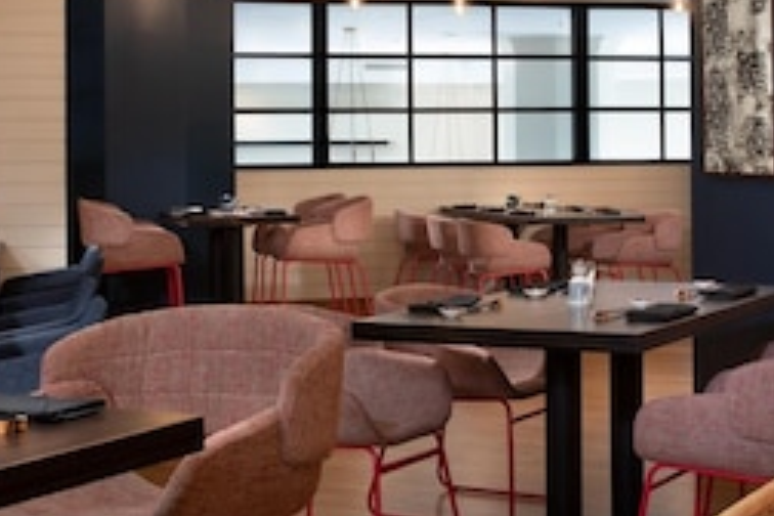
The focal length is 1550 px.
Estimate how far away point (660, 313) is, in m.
4.80
